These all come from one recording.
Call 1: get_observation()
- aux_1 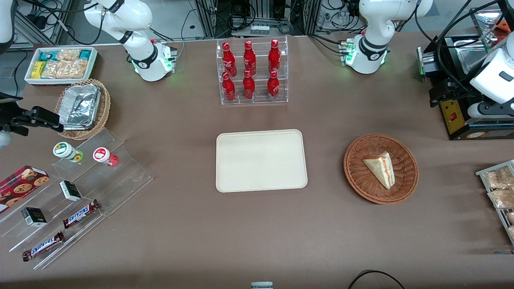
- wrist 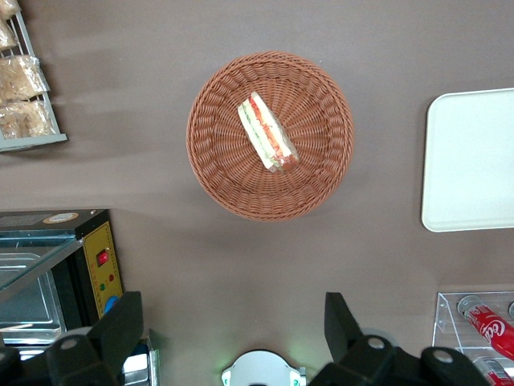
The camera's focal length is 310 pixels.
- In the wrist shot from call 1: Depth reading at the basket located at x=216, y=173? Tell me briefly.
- It's about 0.598 meters away.
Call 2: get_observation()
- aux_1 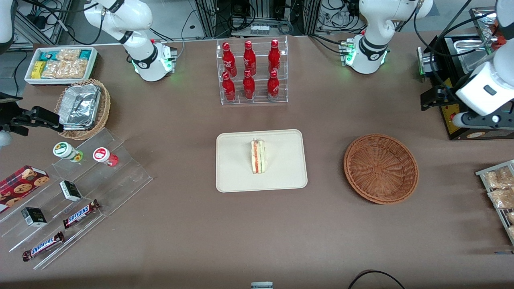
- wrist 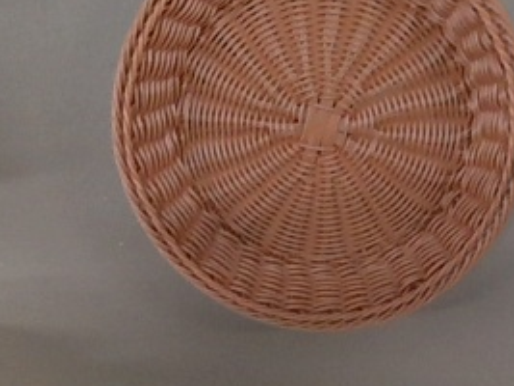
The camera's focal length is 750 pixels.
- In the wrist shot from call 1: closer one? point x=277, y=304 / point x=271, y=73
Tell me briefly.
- Point x=271, y=73 is nearer.
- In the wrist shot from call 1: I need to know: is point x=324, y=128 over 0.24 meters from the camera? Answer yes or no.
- yes
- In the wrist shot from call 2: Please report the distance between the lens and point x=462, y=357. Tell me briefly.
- It's 0.607 meters away.
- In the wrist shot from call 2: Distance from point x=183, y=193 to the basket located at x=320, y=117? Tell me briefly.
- Just about 0.119 meters.
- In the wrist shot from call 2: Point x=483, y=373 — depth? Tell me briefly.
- Maybe 0.608 meters.
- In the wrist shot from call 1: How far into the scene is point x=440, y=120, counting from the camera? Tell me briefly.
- It's roughly 0.569 meters from the lens.
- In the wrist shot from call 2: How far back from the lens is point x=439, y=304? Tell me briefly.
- The depth is 0.600 meters.
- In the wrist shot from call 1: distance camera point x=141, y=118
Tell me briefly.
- Roughly 0.602 meters.
